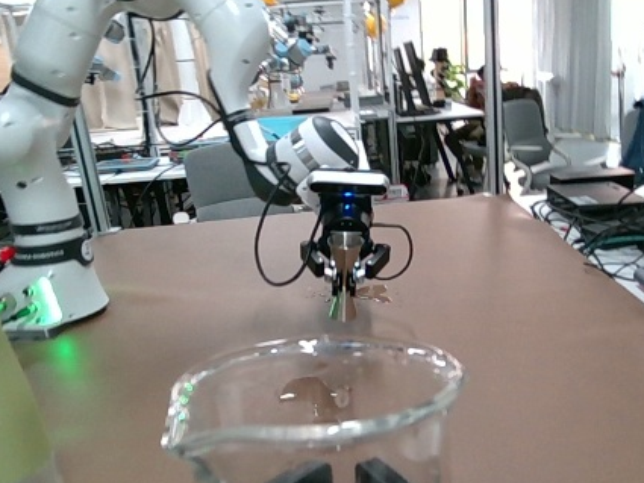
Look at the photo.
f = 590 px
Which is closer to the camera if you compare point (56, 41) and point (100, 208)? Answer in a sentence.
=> Point (56, 41) is nearer the lens.
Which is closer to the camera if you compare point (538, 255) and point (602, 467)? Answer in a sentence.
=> Point (602, 467) is nearer the lens.
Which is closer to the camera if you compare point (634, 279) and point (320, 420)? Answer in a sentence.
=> Point (320, 420) is nearer the lens.
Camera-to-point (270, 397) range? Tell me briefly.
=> 14.4 cm, roughly.
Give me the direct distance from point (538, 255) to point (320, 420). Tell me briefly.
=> 113.4 cm or so.
